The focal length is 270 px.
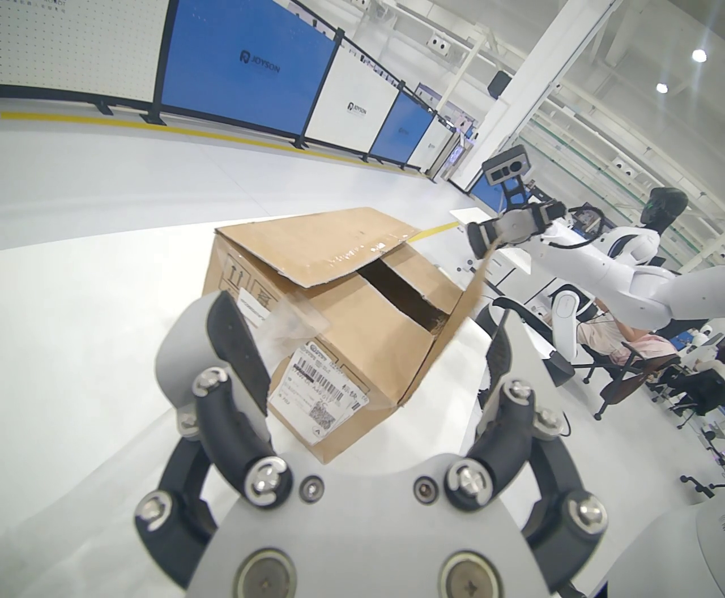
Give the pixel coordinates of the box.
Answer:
[340, 317]

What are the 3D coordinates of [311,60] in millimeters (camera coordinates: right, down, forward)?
(-526, -2132, 2315)

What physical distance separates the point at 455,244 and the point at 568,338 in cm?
200.1

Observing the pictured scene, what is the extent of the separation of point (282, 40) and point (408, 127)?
2.50 metres

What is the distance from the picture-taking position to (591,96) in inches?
189.47

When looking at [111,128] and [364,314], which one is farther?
[111,128]

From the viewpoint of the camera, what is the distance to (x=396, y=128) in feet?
12.89

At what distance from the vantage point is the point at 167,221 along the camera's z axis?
132.0 cm

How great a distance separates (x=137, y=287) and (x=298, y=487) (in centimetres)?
40.7

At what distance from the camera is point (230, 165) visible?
201.8 cm

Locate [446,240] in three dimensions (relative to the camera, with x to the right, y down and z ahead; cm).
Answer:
(97.1, -74.3, 345.0)

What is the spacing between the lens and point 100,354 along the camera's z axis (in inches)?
10.65

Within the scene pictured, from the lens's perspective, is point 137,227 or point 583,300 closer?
point 137,227

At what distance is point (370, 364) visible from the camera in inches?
9.27

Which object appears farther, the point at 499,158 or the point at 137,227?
the point at 137,227

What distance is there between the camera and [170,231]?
1.399ft

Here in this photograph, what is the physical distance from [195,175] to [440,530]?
2.18m

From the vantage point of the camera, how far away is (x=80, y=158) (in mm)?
1278
